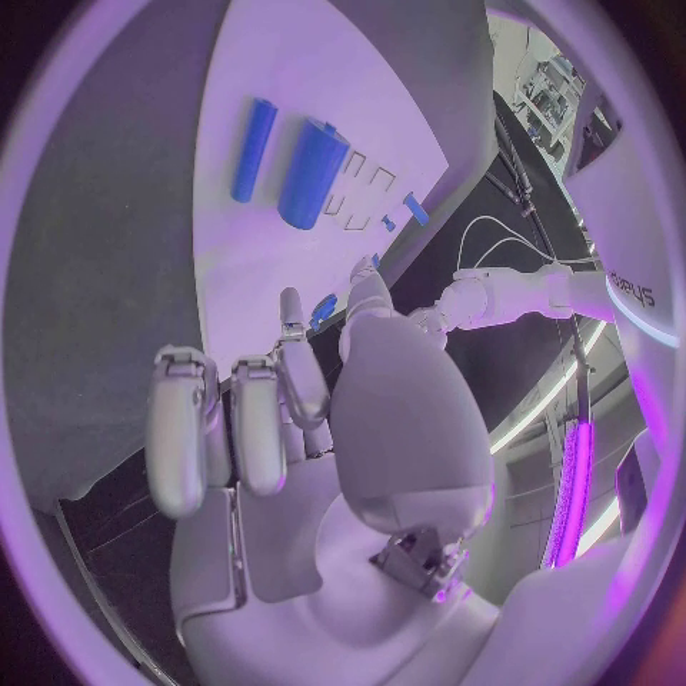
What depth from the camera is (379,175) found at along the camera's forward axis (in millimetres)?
160

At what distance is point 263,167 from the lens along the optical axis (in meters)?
0.104

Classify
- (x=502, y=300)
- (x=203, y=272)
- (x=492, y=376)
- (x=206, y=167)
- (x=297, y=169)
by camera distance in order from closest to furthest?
(x=206, y=167)
(x=297, y=169)
(x=203, y=272)
(x=502, y=300)
(x=492, y=376)

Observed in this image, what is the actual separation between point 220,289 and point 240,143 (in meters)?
0.109

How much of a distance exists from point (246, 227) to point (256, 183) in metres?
0.032

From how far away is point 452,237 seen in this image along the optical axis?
0.639m

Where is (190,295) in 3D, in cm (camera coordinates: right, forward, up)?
(-12.7, 13.8, 3.3)

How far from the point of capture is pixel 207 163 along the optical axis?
77 millimetres

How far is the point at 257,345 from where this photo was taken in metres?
0.316

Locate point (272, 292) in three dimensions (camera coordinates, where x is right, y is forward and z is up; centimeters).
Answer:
(-8.0, 23.2, 5.0)

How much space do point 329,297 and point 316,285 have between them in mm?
72

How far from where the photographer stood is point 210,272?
0.137m

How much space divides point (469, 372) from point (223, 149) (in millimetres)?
1215

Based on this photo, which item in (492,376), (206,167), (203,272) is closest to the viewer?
(206,167)

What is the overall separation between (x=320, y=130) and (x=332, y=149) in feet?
0.038

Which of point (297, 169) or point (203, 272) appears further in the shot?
point (203, 272)

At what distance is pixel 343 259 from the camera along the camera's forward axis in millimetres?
297

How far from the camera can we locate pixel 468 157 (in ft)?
0.955

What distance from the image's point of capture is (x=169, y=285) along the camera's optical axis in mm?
114

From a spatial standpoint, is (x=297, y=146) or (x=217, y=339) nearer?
(x=297, y=146)

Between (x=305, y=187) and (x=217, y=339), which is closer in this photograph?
(x=305, y=187)

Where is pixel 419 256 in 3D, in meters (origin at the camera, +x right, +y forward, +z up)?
(0.348, 0.735, 0.287)

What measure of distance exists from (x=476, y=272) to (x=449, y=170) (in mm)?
193
